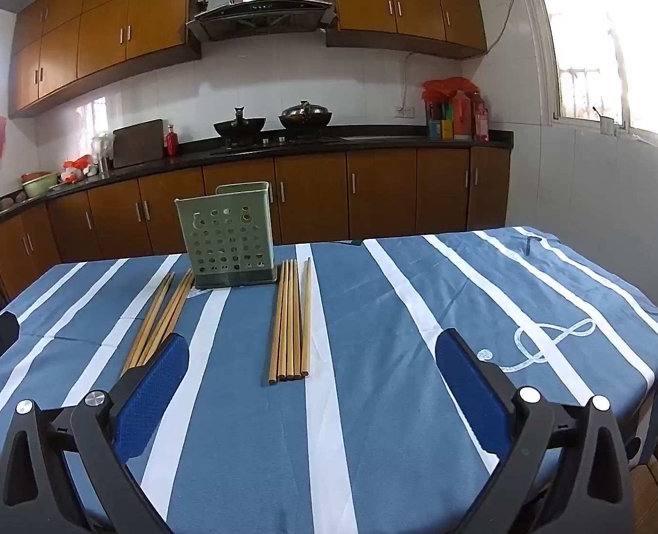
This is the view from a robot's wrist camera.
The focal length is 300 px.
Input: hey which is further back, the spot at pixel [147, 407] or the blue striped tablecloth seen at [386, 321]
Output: The blue striped tablecloth seen at [386, 321]
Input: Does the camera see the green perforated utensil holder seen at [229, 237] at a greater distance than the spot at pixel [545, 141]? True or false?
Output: False
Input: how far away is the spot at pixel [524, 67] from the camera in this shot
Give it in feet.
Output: Approximately 4.0 feet
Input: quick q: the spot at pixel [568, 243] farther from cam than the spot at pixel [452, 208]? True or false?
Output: False
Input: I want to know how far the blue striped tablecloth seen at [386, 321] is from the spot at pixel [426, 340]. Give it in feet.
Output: Approximately 0.2 feet
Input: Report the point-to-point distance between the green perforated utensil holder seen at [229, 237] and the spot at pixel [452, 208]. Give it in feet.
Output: Approximately 5.3 feet
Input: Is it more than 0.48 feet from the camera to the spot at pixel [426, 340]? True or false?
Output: True
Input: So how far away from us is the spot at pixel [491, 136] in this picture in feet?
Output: Approximately 5.6 feet
